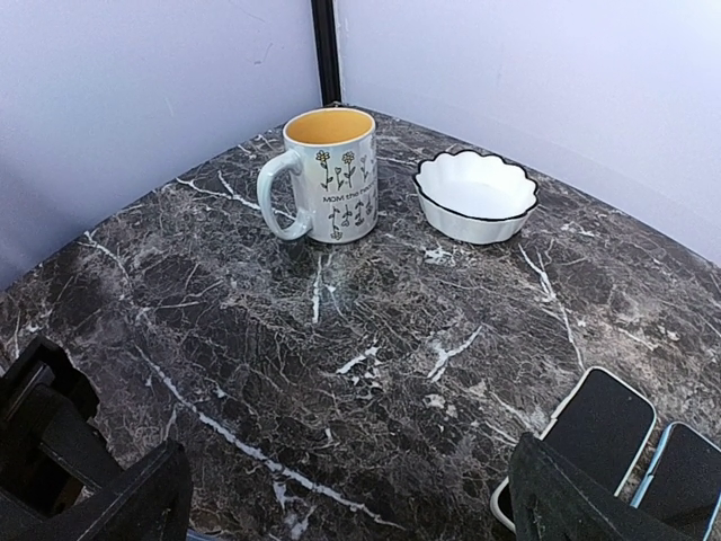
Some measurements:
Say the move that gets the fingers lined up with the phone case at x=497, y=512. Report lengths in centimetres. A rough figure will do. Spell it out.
Nine centimetres right and fourteen centimetres down.
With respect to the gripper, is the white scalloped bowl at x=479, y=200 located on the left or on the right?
Right.
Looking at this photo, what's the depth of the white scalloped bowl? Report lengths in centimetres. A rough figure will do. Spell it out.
Forty-three centimetres.
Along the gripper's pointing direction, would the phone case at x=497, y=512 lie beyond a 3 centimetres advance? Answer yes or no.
Yes.
